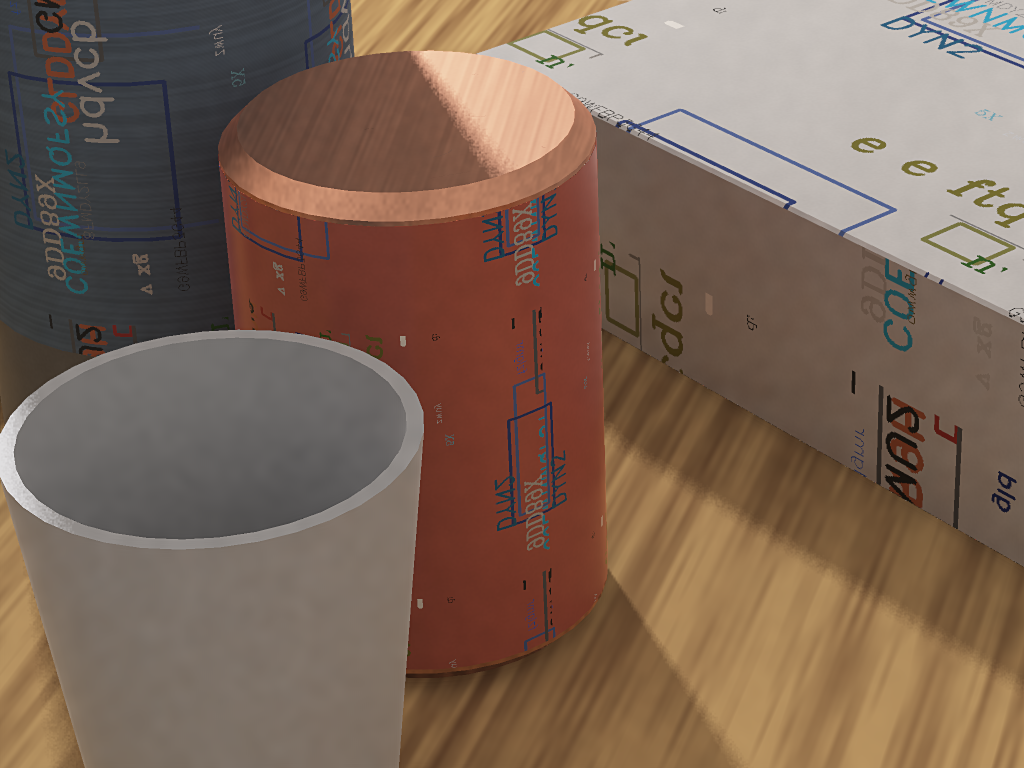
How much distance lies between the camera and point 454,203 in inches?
21.12

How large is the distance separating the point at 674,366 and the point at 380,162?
0.542ft

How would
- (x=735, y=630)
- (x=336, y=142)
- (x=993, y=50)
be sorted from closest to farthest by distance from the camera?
(x=336, y=142) < (x=735, y=630) < (x=993, y=50)

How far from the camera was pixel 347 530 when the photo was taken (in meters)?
0.47

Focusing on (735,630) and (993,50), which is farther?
(993,50)

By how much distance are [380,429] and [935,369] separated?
0.15 metres

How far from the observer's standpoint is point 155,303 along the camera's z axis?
2.041 ft

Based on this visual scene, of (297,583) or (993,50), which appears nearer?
(297,583)

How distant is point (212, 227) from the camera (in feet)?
2.02

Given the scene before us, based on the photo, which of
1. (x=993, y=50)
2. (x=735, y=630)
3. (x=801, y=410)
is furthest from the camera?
(x=993, y=50)

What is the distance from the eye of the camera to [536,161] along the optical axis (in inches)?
21.49

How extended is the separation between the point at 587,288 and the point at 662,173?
0.365 ft

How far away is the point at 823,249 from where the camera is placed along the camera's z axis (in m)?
0.64

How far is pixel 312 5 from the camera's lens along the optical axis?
0.61 meters

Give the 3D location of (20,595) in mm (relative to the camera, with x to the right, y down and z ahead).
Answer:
(-106, 45, 623)

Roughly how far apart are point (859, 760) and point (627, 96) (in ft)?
0.65

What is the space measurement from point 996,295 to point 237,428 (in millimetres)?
168

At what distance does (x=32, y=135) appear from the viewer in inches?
23.96

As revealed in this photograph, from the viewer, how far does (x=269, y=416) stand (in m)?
0.53

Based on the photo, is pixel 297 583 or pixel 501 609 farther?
pixel 501 609

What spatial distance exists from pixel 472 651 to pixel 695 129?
0.15 m

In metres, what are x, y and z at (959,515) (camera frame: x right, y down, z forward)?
(0.097, 0.028, 0.628)

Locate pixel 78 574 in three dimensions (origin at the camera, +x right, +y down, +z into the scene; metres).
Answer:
(-0.071, 0.031, 0.476)
